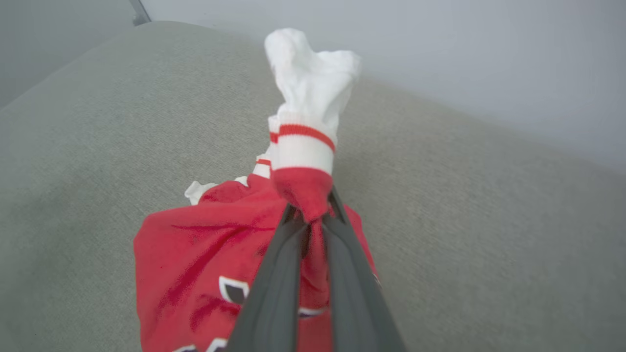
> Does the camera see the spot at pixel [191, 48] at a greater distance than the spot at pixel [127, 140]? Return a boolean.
true
